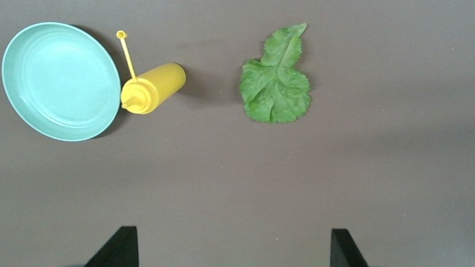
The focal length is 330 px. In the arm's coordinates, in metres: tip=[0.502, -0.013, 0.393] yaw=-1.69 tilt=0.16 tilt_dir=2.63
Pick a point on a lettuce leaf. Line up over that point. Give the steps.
Lettuce leaf: at (276, 81)
Where the gripper would land: (264, 91)
Gap right in the image ~ 0.020 m
Gap up in the image ~ 0.017 m
Image right, in the arm's axes = (cos(yaw), sin(yaw)) = (cos(-1.69), sin(-1.69)) = (-0.119, -0.993)
Image up, in the arm's axes = (-sin(yaw), cos(yaw)) = (0.993, -0.119)
Move = gap right * image right + gap up * image up = 0.020 * (-0.119, -0.993) + 0.017 * (0.993, -0.119) = (0.015, -0.022) m
New position = tip + move = (0.502, -0.013) + (0.015, -0.022) = (0.517, -0.035) m
Distance to move = sqrt(0.015**2 + (-0.022)**2) = 0.027 m
Already lined up (within 0.02 m)? 0.027 >= 0.02, so no
